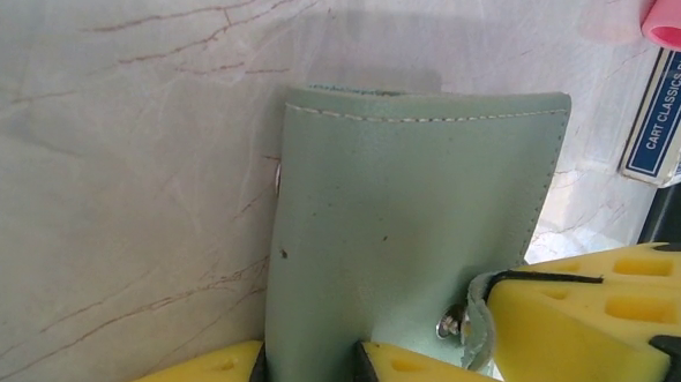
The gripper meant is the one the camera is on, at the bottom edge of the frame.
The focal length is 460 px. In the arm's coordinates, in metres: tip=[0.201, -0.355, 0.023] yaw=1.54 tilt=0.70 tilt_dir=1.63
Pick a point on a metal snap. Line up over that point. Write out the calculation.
Metal snap: at (450, 324)
Where the gripper would land: (313, 364)
Offset right in the picture ≈ 0.033 m
Offset up in the picture ≈ -0.001 m
Picture right, in the arm's axes = (cos(yaw), sin(yaw)) = (cos(1.54), sin(1.54)) = (0.031, 1.000)
Picture up, in the arm's axes = (-sin(yaw), cos(yaw)) = (-1.000, 0.031)
Move = offset right · picture right + offset up · picture up = 0.033 · (0.031, 1.000) + (-0.001) · (-1.000, 0.031) = (0.002, 0.033) m
New position = tip + move = (0.201, -0.355) + (0.002, 0.033) = (0.203, -0.322) m
Length of the move = √(0.002² + 0.033²) = 0.033 m
Already lined up (within 0.02 m)? 0.033 ≥ 0.02, so no
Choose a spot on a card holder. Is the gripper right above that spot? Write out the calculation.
Card holder: at (408, 226)
Where the gripper would land: (313, 364)
Offset right in the picture ≈ 0.013 m
Offset up in the picture ≈ 0.031 m
Picture right, in the arm's axes = (cos(yaw), sin(yaw)) = (cos(1.54), sin(1.54)) = (0.031, 1.000)
Picture up, in the arm's axes = (-sin(yaw), cos(yaw)) = (-1.000, 0.031)
Move = offset right · picture right + offset up · picture up = 0.013 · (0.031, 1.000) + 0.031 · (-1.000, 0.031) = (-0.031, 0.014) m
New position = tip + move = (0.201, -0.355) + (-0.031, 0.014) = (0.170, -0.341) m
Length of the move = √((-0.031)² + 0.014²) = 0.034 m
Lined up (within 0.02 m)? 0.034 ≥ 0.02, so no
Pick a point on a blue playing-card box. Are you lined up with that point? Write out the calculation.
Blue playing-card box: at (655, 122)
Where the gripper would land: (313, 364)
Offset right in the picture ≈ 0.178 m
Offset up in the picture ≈ 0.023 m
Picture right, in the arm's axes = (cos(yaw), sin(yaw)) = (cos(1.54), sin(1.54)) = (0.031, 1.000)
Picture up, in the arm's axes = (-sin(yaw), cos(yaw)) = (-1.000, 0.031)
Move = offset right · picture right + offset up · picture up = 0.178 · (0.031, 1.000) + 0.023 · (-1.000, 0.031) = (-0.017, 0.179) m
New position = tip + move = (0.201, -0.355) + (-0.017, 0.179) = (0.184, -0.176) m
Length of the move = √((-0.017)² + 0.179²) = 0.180 m
Lined up (within 0.02 m)? 0.180 ≥ 0.02, so no
